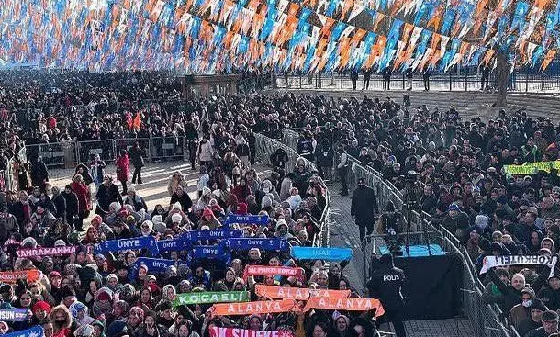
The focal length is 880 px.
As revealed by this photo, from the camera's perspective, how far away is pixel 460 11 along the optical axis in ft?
95.8

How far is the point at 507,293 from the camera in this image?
1051 cm

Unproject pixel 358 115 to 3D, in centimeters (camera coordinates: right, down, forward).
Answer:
(262, -178, 2945)

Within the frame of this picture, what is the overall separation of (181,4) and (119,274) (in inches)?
1223

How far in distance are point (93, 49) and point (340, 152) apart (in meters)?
41.8

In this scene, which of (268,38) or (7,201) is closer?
(7,201)

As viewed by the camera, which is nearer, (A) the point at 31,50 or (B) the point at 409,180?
(B) the point at 409,180

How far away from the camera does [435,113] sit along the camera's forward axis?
2881cm

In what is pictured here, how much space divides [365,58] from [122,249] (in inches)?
702

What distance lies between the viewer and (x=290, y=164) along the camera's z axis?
2513 centimetres

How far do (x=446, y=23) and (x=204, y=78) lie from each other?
32.6m

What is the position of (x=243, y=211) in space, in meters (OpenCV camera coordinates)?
(-0.65, 0.77, 15.58)

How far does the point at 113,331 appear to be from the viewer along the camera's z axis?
9393mm

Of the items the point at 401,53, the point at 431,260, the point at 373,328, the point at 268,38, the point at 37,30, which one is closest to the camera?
the point at 373,328

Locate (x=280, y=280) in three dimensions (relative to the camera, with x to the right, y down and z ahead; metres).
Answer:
(0.00, 1.46, 11.39)

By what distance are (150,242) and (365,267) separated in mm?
3940

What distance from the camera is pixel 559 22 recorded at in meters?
21.4

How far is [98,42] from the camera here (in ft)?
199

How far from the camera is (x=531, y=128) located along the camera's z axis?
24.0 m

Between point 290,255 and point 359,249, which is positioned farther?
point 359,249

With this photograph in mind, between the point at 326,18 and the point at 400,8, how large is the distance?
285 inches

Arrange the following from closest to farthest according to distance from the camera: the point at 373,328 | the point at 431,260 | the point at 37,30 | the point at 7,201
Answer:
the point at 373,328 → the point at 431,260 → the point at 7,201 → the point at 37,30

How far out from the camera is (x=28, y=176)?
22395 mm
